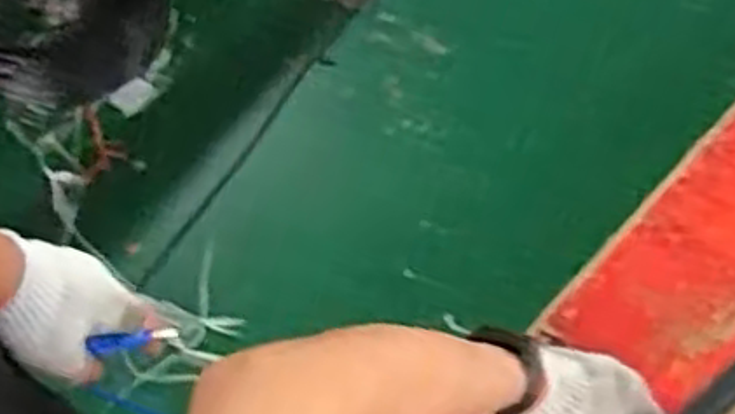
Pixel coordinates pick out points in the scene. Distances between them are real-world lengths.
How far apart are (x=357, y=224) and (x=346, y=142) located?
0.140 metres

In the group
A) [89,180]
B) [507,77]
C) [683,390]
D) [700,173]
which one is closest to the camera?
[683,390]

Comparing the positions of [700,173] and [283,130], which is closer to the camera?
[700,173]

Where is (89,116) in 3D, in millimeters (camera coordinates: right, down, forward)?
(-455, -150, 1678)

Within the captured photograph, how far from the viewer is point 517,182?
5.663 feet

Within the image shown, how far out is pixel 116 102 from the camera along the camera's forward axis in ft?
5.648

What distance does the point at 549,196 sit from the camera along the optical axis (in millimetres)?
1732

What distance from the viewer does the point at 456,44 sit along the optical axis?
184.0cm

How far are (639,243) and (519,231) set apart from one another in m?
0.826

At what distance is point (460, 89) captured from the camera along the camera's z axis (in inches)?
70.51

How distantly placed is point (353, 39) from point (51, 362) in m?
1.221

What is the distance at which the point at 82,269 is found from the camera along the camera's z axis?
0.720m

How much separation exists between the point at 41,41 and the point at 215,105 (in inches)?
12.32

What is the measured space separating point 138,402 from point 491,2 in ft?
3.093

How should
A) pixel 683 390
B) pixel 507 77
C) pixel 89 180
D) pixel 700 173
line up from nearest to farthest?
pixel 683 390, pixel 700 173, pixel 89 180, pixel 507 77

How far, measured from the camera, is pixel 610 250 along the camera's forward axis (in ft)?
2.865

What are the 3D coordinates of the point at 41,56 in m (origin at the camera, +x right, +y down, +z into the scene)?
(-0.545, -0.252, 1.702)

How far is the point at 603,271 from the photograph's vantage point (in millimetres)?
868

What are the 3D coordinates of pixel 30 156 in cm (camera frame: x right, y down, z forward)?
(-54.1, -8.2, 163.2)

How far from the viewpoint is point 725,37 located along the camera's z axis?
1.907m

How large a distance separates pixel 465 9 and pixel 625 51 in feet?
0.930

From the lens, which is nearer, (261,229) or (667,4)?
(261,229)

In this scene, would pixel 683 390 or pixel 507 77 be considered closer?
pixel 683 390
